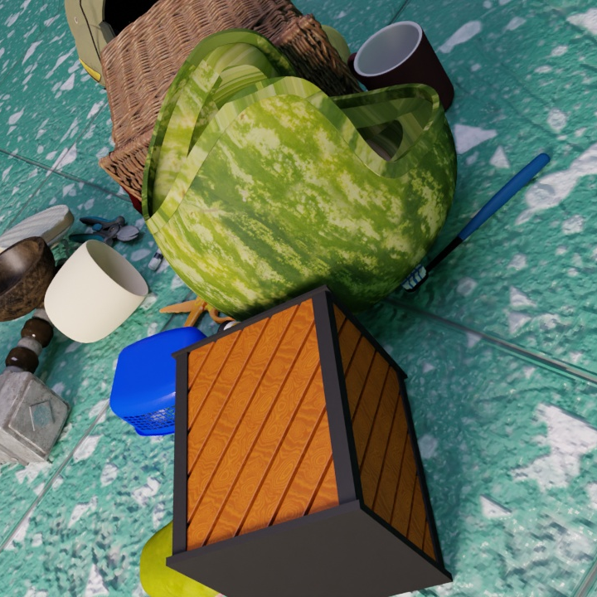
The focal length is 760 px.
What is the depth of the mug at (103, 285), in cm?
90.2
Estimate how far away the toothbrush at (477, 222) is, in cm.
66.6
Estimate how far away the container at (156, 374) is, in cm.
76.3
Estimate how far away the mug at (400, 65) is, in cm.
78.7
